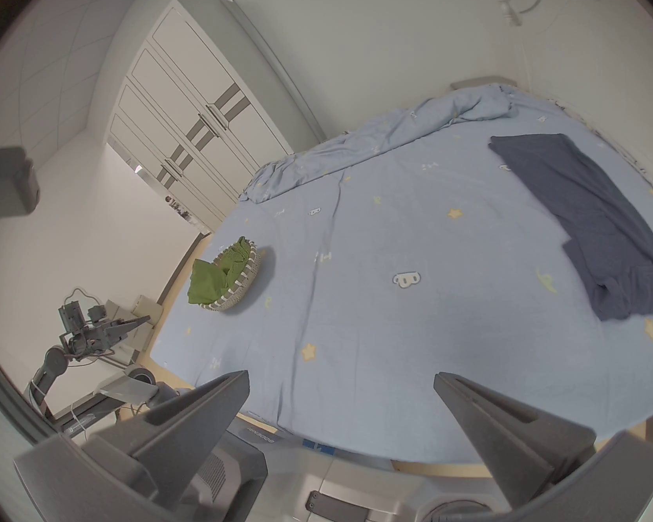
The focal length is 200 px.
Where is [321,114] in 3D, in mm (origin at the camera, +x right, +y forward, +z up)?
(-61, 1583, 1293)

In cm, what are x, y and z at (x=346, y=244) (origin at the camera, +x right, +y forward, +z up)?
(4.9, 51.3, 4.2)

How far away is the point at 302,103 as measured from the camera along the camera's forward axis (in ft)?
4.987

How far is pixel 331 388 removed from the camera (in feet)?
0.980

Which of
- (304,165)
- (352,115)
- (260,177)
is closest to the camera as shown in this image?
(304,165)

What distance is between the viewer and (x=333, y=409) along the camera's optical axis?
0.273 meters

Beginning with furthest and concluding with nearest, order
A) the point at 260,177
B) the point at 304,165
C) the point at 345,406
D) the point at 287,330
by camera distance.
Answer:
the point at 260,177 → the point at 304,165 → the point at 287,330 → the point at 345,406

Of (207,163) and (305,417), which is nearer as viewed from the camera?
(305,417)

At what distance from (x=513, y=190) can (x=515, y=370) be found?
393 millimetres

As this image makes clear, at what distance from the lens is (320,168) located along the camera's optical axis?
2.999ft

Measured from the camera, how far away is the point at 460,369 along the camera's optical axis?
0.725ft

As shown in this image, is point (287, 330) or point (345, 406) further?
point (287, 330)

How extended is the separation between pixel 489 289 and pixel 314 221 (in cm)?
52.5

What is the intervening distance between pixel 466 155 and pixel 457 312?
51.3cm

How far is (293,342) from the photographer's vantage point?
0.400 metres

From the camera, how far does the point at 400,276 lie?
0.371 m

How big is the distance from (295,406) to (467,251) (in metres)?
0.421

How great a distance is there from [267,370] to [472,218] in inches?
21.29

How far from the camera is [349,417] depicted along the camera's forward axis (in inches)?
9.96

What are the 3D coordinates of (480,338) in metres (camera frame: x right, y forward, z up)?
(0.221, 0.231, -0.108)

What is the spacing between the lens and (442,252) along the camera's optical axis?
0.354 meters

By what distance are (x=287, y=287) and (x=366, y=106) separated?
5.568 ft

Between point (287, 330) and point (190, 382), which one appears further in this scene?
point (190, 382)
